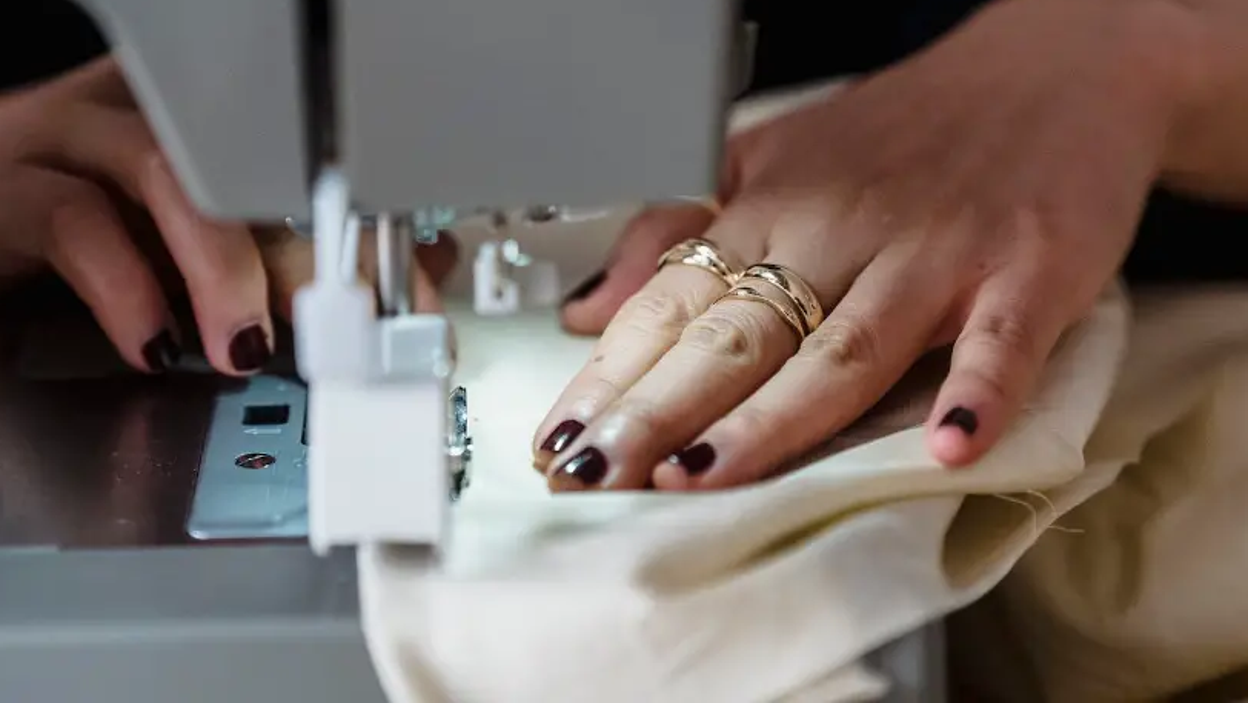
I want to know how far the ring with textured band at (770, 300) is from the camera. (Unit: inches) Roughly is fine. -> Approx. 20 in.
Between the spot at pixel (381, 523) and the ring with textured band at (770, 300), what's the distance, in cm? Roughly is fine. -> Approx. 12 cm.
